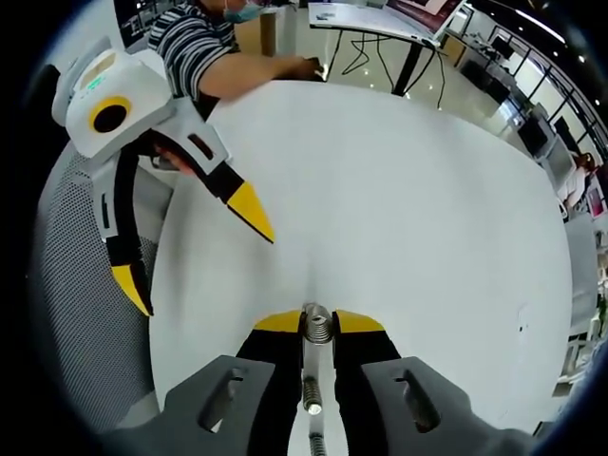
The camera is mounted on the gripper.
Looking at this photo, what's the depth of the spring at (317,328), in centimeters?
10.4 centimeters.
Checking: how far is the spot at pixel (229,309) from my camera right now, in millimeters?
184 millimeters.
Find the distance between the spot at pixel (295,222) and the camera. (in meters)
0.224 meters.
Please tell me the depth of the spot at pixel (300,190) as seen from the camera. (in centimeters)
23.9 centimeters.
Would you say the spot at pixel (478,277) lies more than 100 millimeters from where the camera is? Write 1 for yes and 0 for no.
1
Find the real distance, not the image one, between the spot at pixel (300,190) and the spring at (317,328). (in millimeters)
169 millimeters.
